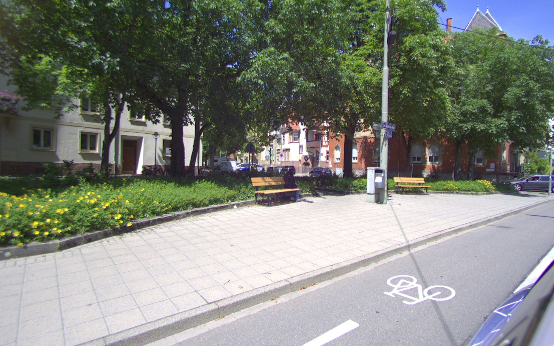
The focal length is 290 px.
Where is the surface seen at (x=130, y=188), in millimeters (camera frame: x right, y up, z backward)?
(-3532, -452, -7103)

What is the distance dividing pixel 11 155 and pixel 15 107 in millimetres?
3137

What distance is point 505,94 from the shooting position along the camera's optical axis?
20.9 metres

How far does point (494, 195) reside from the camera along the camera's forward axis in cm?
1610

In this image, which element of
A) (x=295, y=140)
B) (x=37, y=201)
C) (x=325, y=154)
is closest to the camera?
(x=37, y=201)

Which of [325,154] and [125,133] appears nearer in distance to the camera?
[125,133]

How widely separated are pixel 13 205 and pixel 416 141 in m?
34.9

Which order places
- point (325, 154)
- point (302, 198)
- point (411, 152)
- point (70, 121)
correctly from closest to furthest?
point (302, 198) < point (70, 121) < point (411, 152) < point (325, 154)

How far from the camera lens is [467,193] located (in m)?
16.2

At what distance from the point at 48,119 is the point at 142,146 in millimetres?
7122

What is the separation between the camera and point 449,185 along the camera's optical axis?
1625 cm

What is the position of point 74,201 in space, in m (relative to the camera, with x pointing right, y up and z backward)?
(-3.36, -0.51, -4.85)

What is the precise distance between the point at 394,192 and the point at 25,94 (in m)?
21.3

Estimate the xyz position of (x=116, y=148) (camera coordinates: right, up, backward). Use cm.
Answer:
(-1354, 175, -2472)

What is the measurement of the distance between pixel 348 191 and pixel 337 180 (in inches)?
83.4

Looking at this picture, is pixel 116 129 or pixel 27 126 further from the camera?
pixel 116 129

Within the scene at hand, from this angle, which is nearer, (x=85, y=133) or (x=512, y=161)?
(x=85, y=133)

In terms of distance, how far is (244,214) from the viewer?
7167 millimetres

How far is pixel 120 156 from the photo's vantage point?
994 inches

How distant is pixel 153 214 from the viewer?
5988mm

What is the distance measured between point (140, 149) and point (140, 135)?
1244 millimetres

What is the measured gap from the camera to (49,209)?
4.63m

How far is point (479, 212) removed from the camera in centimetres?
956
